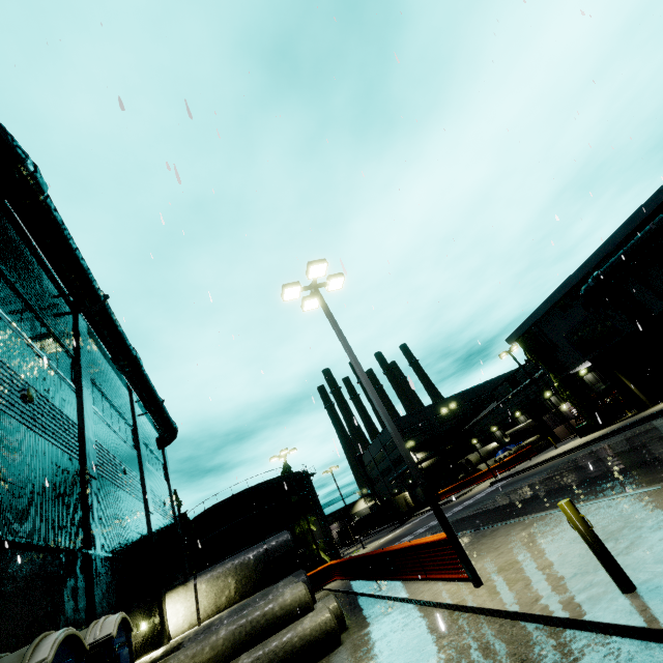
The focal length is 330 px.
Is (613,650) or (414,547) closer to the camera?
(613,650)

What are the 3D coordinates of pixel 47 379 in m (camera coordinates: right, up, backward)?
(-9.23, -1.56, -10.77)

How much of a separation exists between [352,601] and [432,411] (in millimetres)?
54070

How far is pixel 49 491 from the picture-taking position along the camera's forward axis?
912 cm

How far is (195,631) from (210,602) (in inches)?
112

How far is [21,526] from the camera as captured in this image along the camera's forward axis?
7.59 meters

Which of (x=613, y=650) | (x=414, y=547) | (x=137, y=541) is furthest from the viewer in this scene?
(x=137, y=541)

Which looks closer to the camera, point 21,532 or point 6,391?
point 21,532

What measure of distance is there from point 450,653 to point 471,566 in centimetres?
234

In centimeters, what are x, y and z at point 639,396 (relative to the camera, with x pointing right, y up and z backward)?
(2314, -486, -2489)

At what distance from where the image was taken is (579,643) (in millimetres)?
4277

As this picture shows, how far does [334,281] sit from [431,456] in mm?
54073

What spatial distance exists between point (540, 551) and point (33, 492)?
12.5 m

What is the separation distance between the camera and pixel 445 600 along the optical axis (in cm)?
787

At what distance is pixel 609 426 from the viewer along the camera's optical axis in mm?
27344

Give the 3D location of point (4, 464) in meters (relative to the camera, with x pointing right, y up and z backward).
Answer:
(-7.50, -3.06, -7.61)

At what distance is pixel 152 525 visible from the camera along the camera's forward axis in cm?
1753

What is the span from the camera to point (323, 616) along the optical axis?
960 cm

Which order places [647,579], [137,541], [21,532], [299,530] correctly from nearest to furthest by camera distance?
[647,579], [21,532], [137,541], [299,530]

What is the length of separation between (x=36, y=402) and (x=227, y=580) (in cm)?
1062

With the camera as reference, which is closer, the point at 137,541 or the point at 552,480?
the point at 137,541

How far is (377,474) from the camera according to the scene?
241 ft

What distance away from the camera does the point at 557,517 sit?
967 cm
